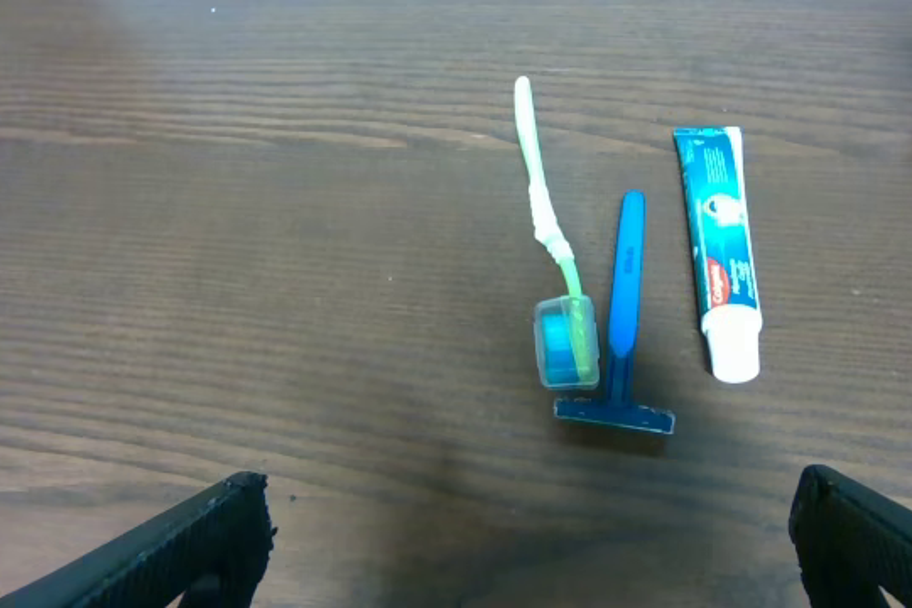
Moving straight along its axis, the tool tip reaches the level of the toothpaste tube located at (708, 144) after 19.3cm.
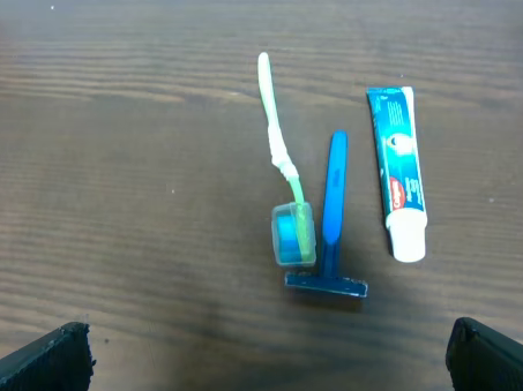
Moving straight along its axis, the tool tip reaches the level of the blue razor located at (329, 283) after 8.7cm.
